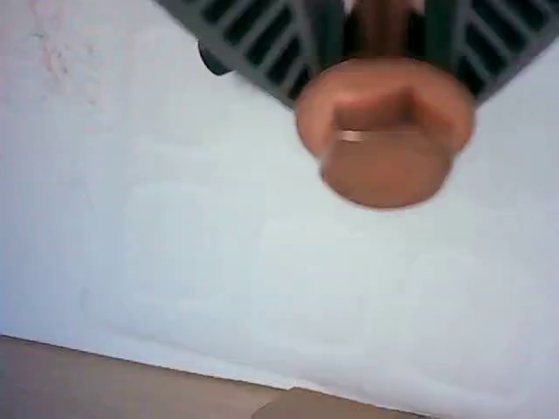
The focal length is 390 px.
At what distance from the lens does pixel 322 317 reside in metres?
0.305

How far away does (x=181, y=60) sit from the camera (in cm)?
30.4

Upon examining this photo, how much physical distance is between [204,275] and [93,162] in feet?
0.376

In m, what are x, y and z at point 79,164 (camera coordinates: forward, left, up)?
(0.285, 0.144, 0.032)

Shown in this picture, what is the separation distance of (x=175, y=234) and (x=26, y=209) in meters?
0.102

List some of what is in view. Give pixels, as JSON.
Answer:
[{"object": "copper-coloured bolt", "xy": [385, 130]}]

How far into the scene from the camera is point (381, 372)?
30.9 centimetres

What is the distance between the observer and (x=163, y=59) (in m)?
0.302

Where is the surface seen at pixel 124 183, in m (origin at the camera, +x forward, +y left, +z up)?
(0.289, 0.113, 0.019)

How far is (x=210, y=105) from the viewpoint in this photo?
30.4 cm

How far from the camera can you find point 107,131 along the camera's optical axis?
11.46 inches

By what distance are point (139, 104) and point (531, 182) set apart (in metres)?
0.333

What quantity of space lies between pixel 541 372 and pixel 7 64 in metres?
0.484

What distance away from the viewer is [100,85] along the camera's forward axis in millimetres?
293

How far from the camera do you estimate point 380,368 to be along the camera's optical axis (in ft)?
1.014
